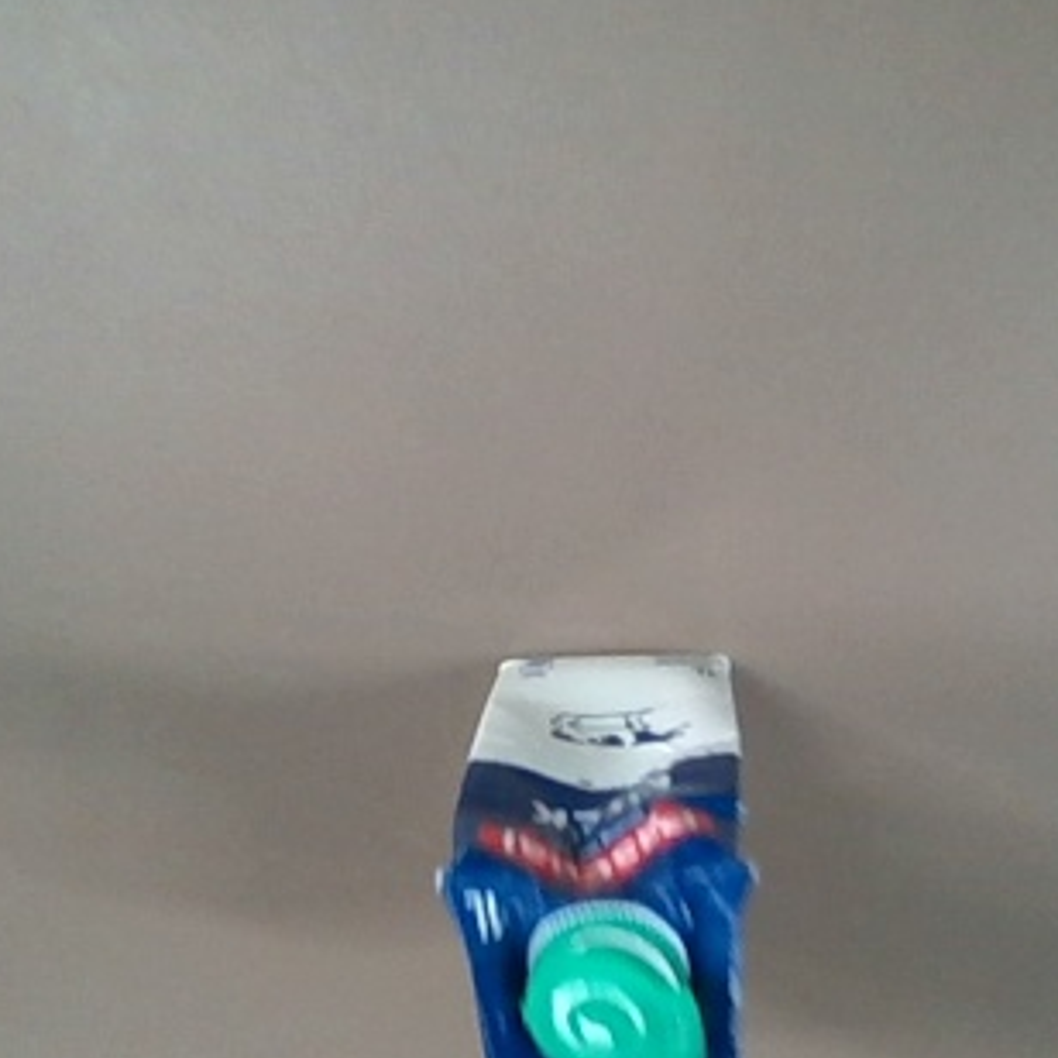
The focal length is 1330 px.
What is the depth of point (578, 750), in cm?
34.5
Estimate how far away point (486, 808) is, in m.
0.301
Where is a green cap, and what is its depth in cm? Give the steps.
Position in the image: (613, 1018)
Opposite edges: (528, 1018), (685, 982)
Span in the image = √((685 - 528)² + (1018 - 982)²) = 161 px
Physical span ≈ 3.2 cm
Distance from the camera = focal length × physical span / span in the image = 1330 × 3.2 / 161 = 26.4 cm
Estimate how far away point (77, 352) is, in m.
0.427
